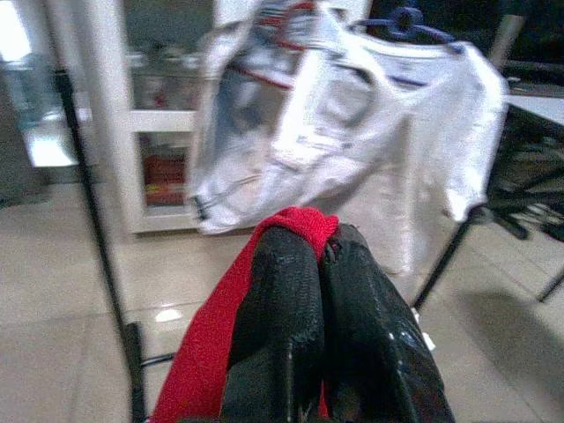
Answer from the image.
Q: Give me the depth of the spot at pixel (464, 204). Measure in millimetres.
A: I'd say 608 mm.
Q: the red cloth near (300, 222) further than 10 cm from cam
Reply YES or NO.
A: NO.
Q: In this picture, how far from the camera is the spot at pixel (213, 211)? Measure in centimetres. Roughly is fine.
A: The camera is 51 cm from the spot at pixel (213, 211).
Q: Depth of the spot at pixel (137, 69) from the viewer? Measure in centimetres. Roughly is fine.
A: It's about 99 cm away.
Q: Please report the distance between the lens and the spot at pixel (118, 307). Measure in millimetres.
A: I'd say 666 mm.
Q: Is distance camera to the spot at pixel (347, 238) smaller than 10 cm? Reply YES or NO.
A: YES.
